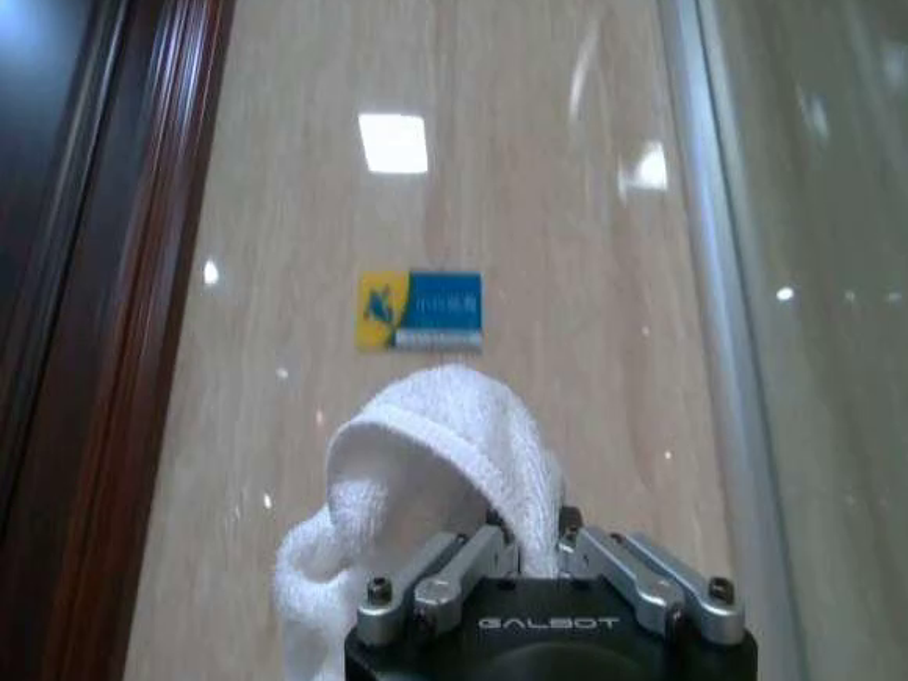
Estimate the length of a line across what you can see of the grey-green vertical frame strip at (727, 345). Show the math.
Actual size ≈ 4.6 cm
Edge pixels: (708, 348), (752, 342)
Size in pixels = √((752 - 708)² + (348 - 342)²) = 44 px
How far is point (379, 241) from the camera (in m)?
0.53
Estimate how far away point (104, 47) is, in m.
0.58
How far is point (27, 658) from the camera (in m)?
0.43
